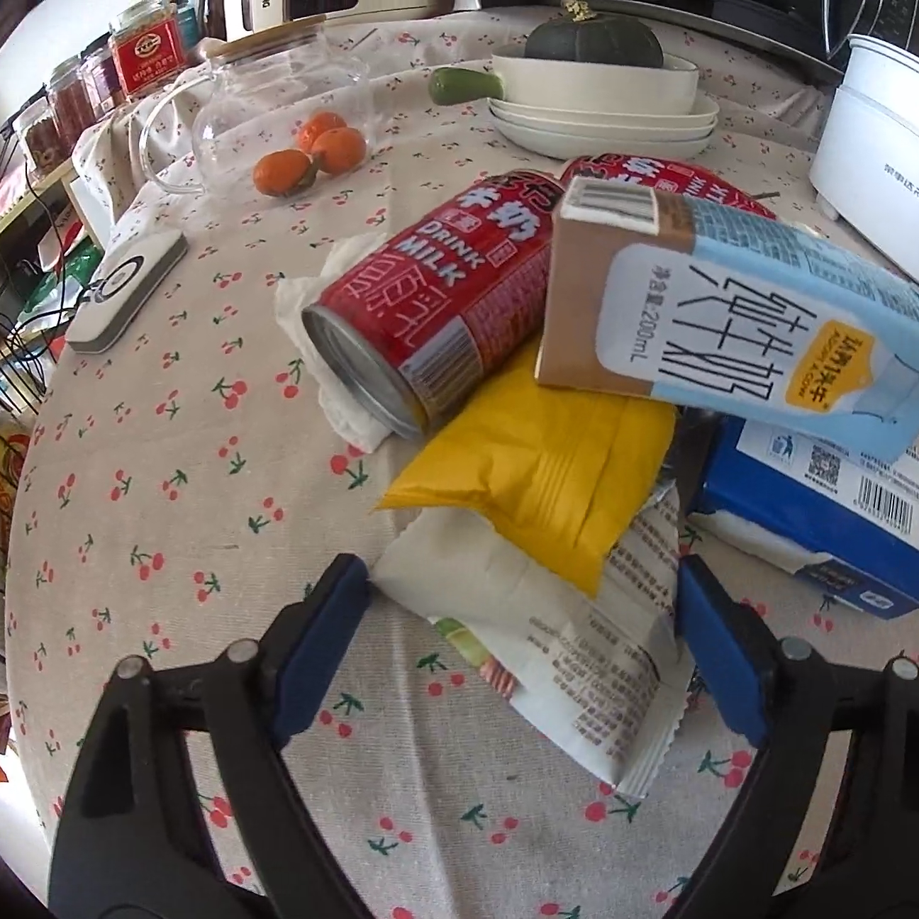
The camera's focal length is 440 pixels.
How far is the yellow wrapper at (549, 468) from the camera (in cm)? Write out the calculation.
Physical span ≈ 5.1 cm
Edges: (452, 420), (637, 512)
Apparent span = √((637 − 452)² + (512 − 420)²) = 207 px
Distance from the camera = focal length × physical span ÷ apparent span = 440 × 5.1 ÷ 207 = 10.8 cm
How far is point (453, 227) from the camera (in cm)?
10.7
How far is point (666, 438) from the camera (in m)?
0.109
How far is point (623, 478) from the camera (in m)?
0.100
